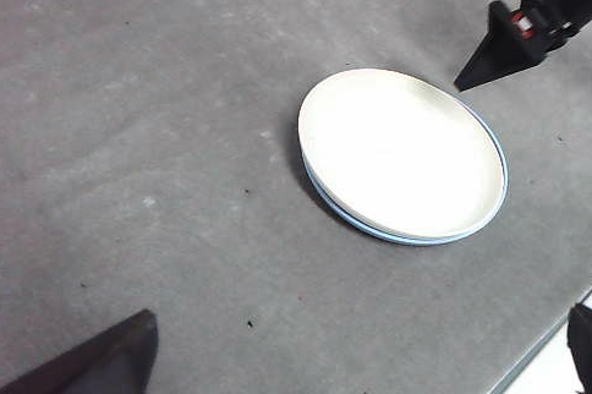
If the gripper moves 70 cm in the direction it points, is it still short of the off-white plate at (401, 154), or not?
no
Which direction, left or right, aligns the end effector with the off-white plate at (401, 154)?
right
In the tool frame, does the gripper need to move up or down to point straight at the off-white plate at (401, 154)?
down
